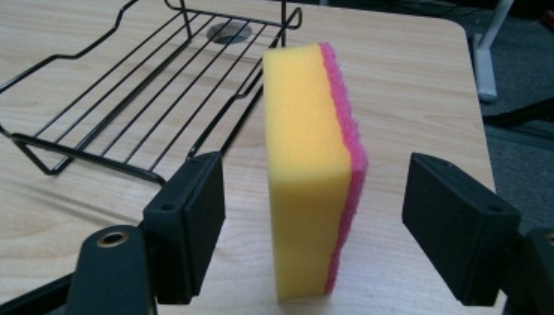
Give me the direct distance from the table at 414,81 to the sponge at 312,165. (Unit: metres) 0.242 m
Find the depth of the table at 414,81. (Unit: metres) 0.294 m
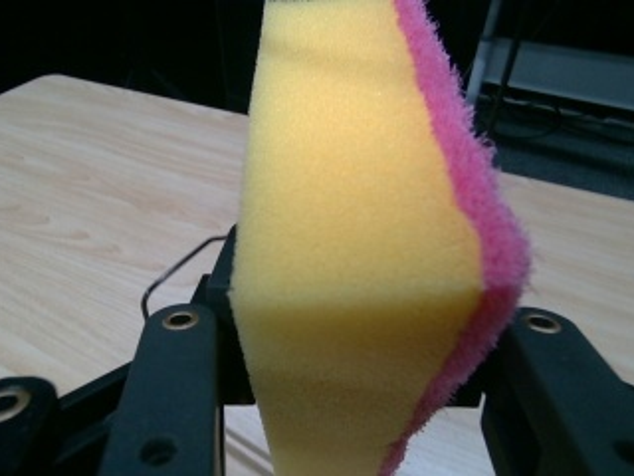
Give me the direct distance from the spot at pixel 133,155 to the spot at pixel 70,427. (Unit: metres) 0.432 m
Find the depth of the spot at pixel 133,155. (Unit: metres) 0.448 m
